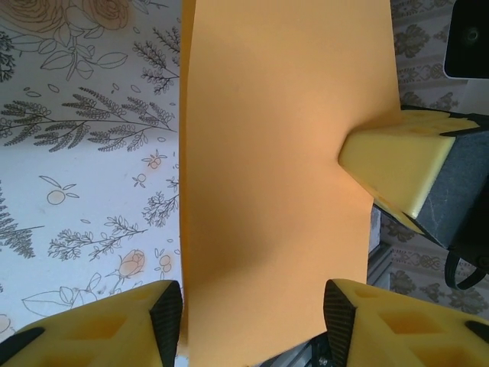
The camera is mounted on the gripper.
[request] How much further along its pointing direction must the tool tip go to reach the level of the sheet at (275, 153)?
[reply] 4 cm
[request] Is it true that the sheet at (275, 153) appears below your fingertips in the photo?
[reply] no
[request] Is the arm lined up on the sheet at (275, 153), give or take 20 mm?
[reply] no
